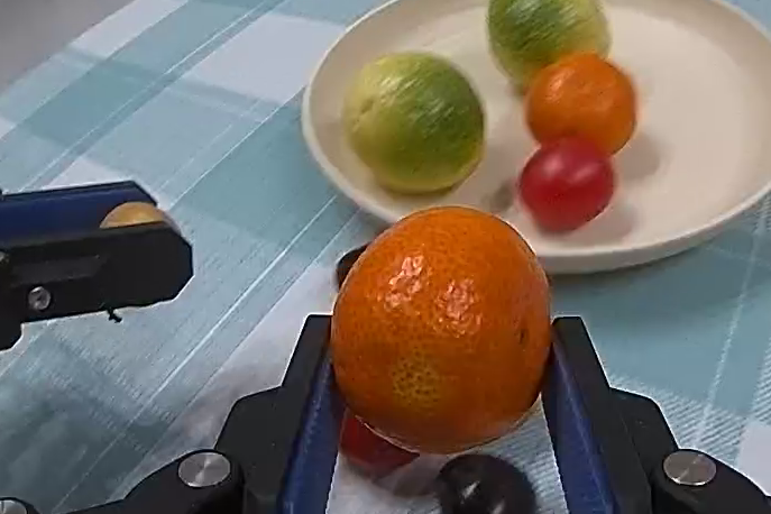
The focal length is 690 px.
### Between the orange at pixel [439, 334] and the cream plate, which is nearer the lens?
The orange

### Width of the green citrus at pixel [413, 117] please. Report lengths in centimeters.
4.8 centimetres

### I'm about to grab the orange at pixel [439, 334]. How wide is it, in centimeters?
3.6 centimetres

